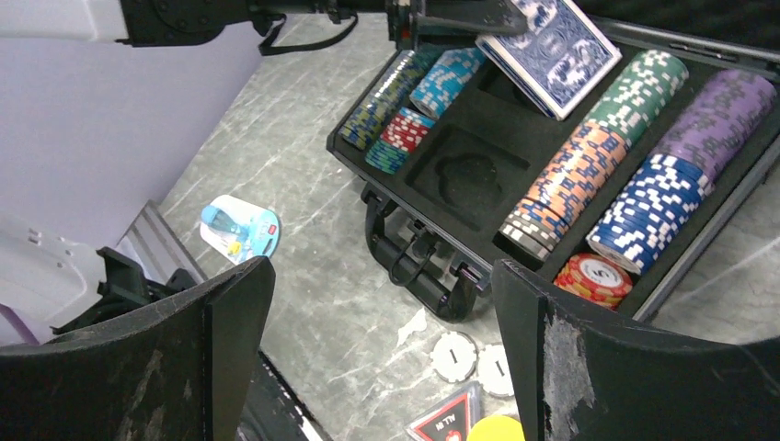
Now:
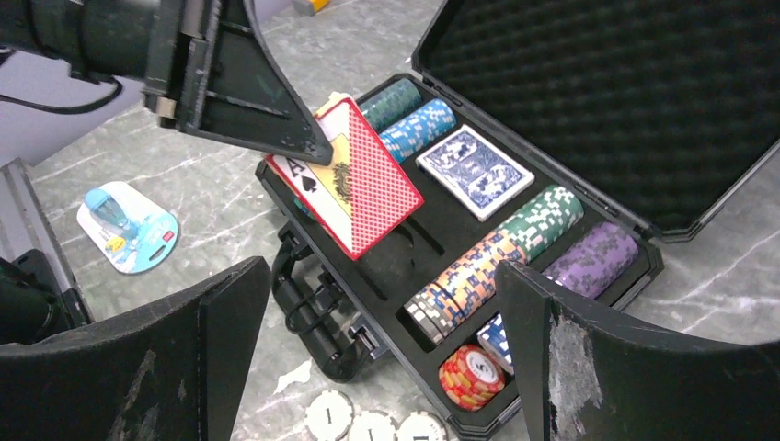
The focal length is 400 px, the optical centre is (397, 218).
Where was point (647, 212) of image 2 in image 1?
[778, 42]
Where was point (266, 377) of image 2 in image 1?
[386, 332]
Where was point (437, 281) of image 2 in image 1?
[528, 195]
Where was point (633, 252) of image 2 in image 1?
[769, 94]
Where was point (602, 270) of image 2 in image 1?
[727, 127]
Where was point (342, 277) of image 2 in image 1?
[431, 219]
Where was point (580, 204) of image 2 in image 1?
[682, 62]
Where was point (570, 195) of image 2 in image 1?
[665, 55]
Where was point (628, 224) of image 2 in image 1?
[754, 65]
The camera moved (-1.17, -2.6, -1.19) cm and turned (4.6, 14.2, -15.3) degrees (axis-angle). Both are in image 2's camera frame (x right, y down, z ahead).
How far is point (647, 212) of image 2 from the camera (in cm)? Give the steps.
Match in image 1: (778, 42)
Lens distortion: small
With the camera's turn undone = (778, 42) rotated by (-4.6, -14.2, 15.3) degrees = (639, 179)
Parallax in y = 179 − 212 = -33 px
Pixels from centre = 179 − 218 = -39 px
Depth = (focal length × move down − pixels from centre × move ahead) / parallax = (400 × (-2.6) − (-39) × (-1.19)) / (-33) = (-1040 − 46.41) / (-33) = -1086.41 / (-33) = 32.9 cm
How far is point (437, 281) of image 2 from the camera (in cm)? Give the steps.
Match in image 1: (528, 195)
Lens distortion: small
With the camera's turn undone = (528, 195) rotated by (-4.6, -14.2, 15.3) degrees = (423, 248)
Parallax in y = 248 − 281 = -33 px
Pixels from centre = 248 − 218 = 30 px
Depth = (focal length × move down − pixels from centre × move ahead) / parallax = (400 × (-2.6) − 30 × (-1.19)) / (-33) = (-1040 − (-35.7)) / (-33) = -1004.3 / (-33) = 30.4 cm
